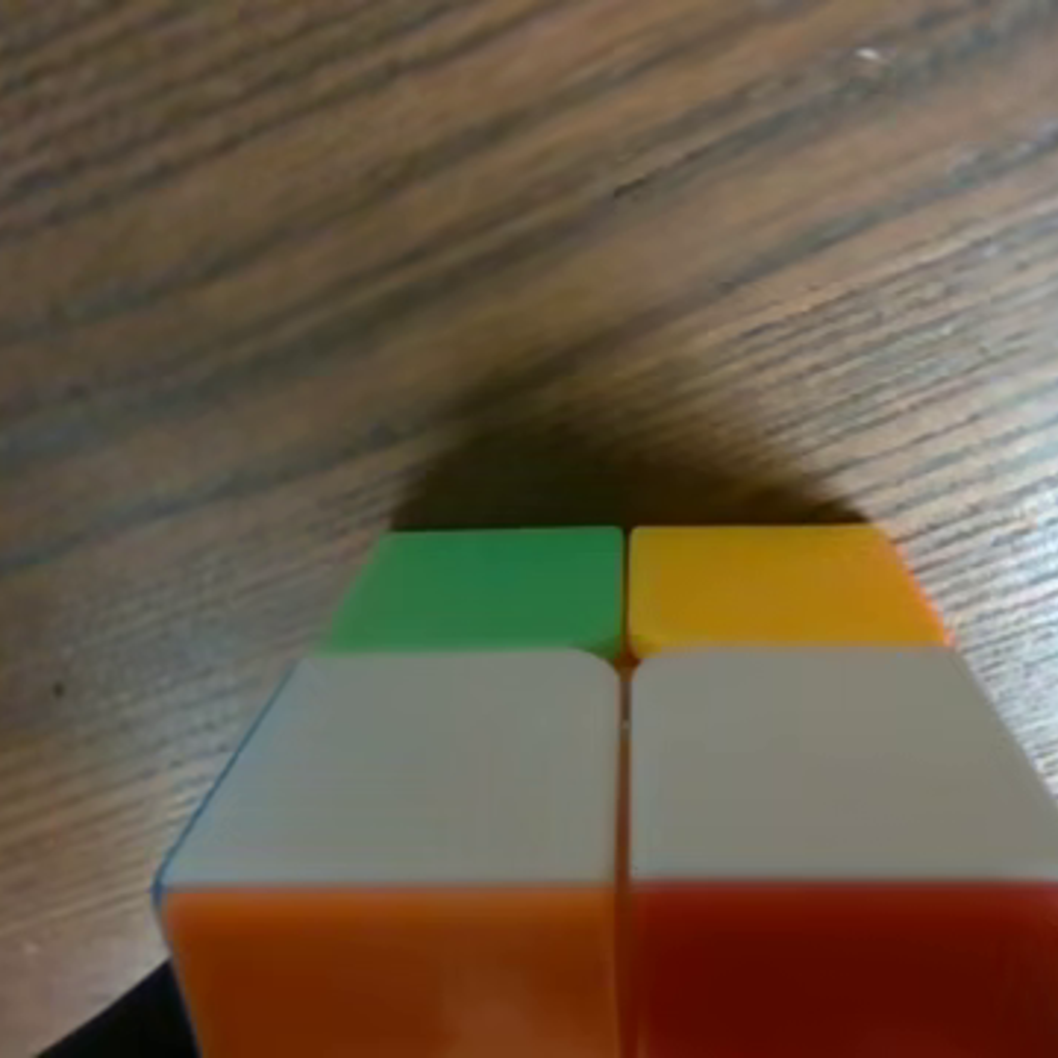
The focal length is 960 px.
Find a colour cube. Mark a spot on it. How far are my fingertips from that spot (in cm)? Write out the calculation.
Where the fingertips would meet: pixel (604, 875), depth ~ 9.5 cm
Colour cube: pixel (780, 877), depth ~ 5.3 cm
Forward = object depth - fingertip depth = 5.3 - 9.5 = -4.2 cm
Right of the fingertips ~ 1.0 cm
Down from the fingertips ~ -1.5 cm
Distance = sqrt(forward**2 + right**2 + down**2) = sqrt((-4.2)**2 + 1.0**2 + (-1.5)**2) = 4.6 cm
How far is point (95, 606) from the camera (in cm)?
10.0
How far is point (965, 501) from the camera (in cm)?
9.4
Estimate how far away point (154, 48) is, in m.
0.080
